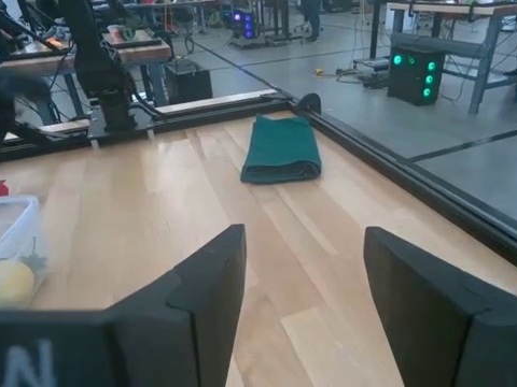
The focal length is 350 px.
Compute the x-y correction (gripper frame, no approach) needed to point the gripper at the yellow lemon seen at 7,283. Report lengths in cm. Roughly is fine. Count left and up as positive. [24, -12]
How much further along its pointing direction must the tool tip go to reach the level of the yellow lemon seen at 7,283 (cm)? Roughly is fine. 16
